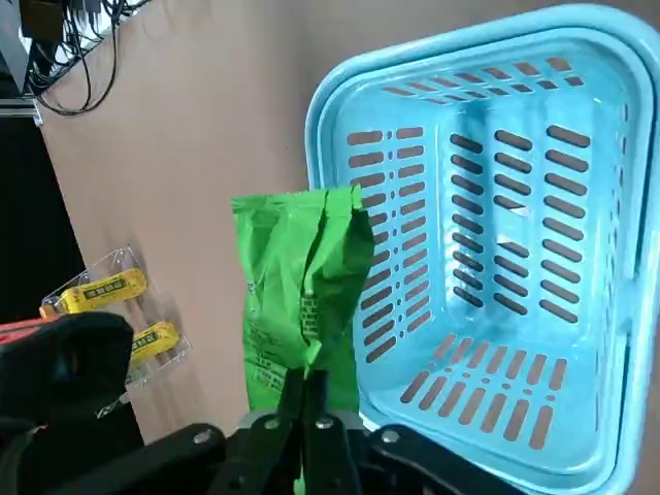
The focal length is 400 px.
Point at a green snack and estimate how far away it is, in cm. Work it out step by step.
Position in the image: (305, 242)
Endpoints: (244, 307), (358, 298)
Apparent span = √((358 − 244)² + (307 − 298)²) = 114 px
Actual span ≈ 4.3 cm
Depth = focal length × actual span ÷ apparent span = 400 × 4.3 ÷ 114 = 15.1 cm
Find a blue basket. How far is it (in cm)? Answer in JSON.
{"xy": [498, 141], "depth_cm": 39.9}
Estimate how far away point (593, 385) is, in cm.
34.1
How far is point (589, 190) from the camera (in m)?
0.364
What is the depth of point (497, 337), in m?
0.444
